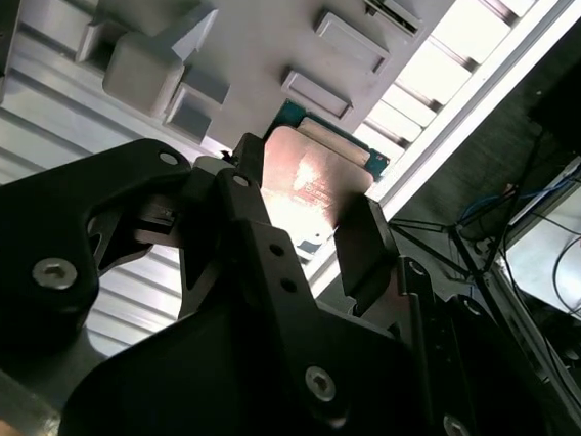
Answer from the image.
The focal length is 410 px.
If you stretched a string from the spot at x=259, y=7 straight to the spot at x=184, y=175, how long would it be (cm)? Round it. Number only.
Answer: 23
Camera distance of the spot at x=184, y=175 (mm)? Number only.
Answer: 103
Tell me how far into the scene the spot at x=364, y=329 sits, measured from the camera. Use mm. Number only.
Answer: 89
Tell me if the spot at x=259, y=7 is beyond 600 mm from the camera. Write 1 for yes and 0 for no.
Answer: 0
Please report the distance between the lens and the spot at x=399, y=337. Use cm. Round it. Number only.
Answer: 9
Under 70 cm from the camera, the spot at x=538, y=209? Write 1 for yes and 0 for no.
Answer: 0
